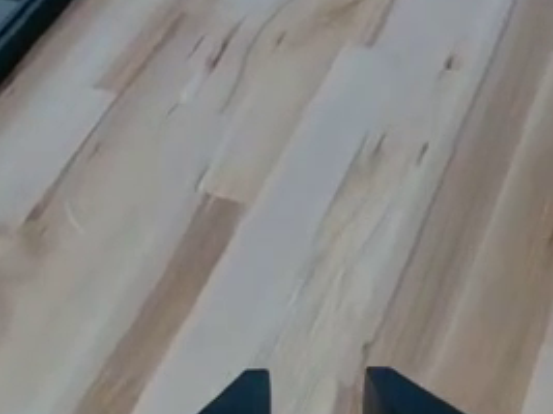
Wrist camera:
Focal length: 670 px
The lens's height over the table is 31.5 cm.
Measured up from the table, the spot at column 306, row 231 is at 0.0 cm.
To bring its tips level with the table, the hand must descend 21.1 cm.
